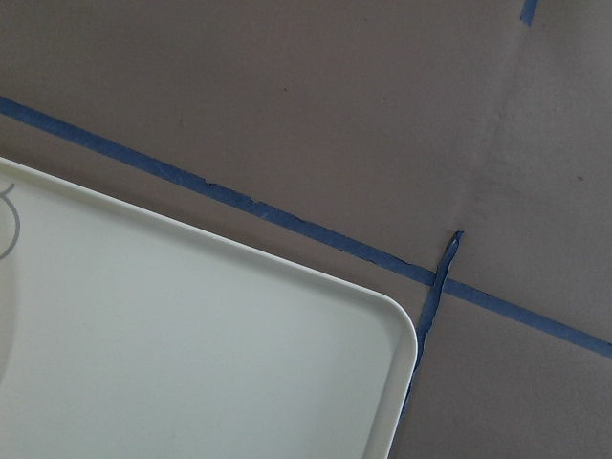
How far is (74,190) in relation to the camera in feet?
0.86

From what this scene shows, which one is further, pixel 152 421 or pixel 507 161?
pixel 507 161

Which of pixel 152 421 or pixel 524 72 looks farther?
pixel 524 72

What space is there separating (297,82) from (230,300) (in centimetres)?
15.0

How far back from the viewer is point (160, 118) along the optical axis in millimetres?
281

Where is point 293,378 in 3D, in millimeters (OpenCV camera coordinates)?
(-8, 91, 276)

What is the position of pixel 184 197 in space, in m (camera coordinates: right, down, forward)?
(-0.077, -0.022, 0.279)

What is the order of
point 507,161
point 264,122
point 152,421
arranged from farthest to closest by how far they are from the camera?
point 507,161 → point 264,122 → point 152,421

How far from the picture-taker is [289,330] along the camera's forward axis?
278 millimetres

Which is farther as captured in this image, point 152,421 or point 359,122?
point 359,122

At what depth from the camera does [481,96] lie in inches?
12.53

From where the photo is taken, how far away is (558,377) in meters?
0.31

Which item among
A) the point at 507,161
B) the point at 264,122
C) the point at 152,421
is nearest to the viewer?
the point at 152,421

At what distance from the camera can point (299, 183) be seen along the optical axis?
0.954ft

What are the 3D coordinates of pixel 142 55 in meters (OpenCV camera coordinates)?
(-0.105, -0.112, 0.284)

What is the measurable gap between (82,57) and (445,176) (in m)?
0.25

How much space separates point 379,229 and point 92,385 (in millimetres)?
199

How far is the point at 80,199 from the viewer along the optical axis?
26.5cm

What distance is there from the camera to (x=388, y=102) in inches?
12.06

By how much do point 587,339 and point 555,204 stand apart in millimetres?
98

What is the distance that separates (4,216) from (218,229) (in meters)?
0.12

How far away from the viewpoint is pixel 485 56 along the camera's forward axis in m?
0.32

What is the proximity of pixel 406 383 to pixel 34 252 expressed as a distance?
239 millimetres
